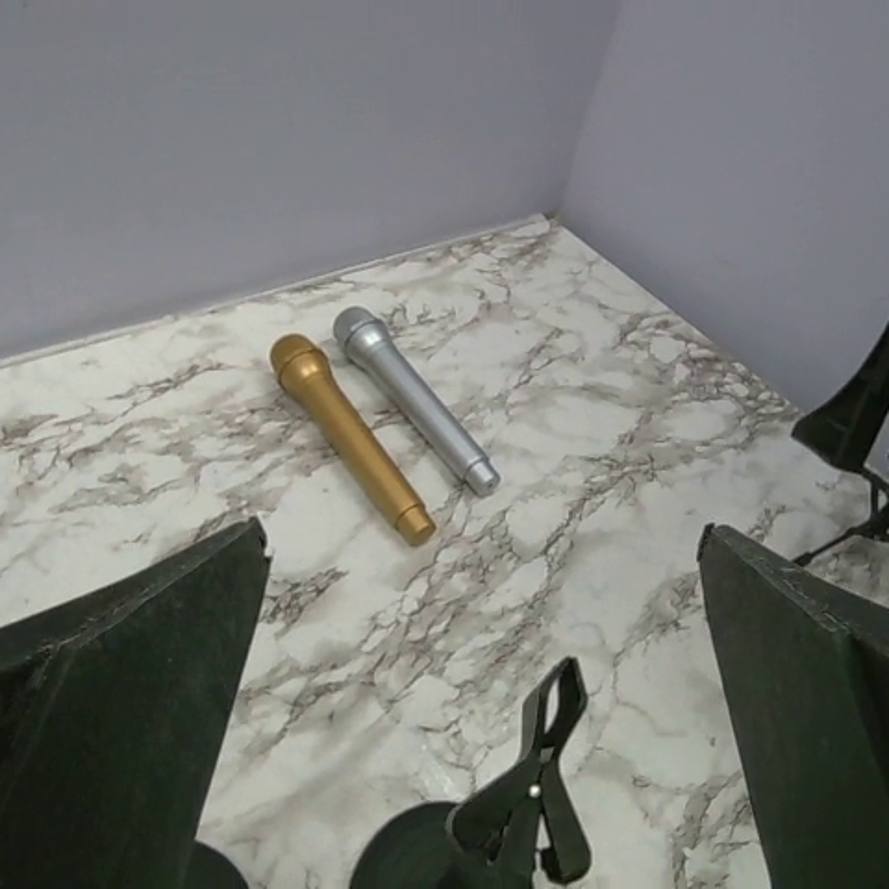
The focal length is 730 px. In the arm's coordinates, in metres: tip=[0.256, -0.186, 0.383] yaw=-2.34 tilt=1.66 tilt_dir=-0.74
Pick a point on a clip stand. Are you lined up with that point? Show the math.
Clip stand: pixel (476, 843)
Where the gripper would land, going straight down: below the image
Error right in the image ≈ 0.028 m
Error up in the image ≈ -0.009 m, ignoring height (the point only appears above the landing spot because of the viewpoint)
Image right, in the arm's axes = (cos(yaw), sin(yaw)) = (cos(-2.34), sin(-2.34)) = (-0.696, -0.718)
Image up, in the arm's axes = (-sin(yaw), cos(yaw)) = (0.718, -0.696)
Move = error right · image right + error up · image up = 0.028 · (-0.696, -0.718) + (-0.009) · (0.718, -0.696) = (-0.026, -0.014) m
Target = tip + move = (0.256, -0.186) + (-0.026, -0.014) = (0.230, -0.200) m
Distance to move = √((-0.026)² + (-0.014)²) = 0.030 m
Lined up (within 0.02 m)? 0.030 ≥ 0.02, so no
